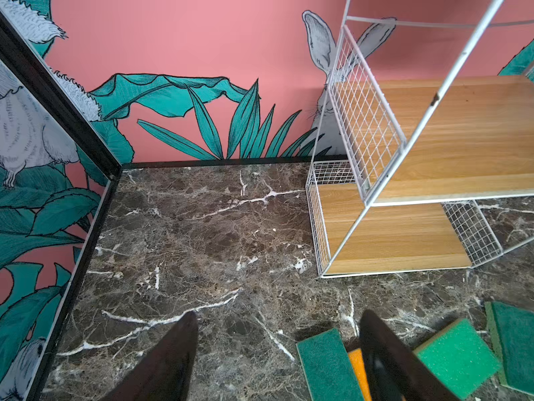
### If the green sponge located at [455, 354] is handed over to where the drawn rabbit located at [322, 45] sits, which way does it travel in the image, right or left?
left

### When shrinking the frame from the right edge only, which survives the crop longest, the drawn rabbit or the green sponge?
the drawn rabbit

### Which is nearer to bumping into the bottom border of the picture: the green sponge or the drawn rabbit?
the green sponge

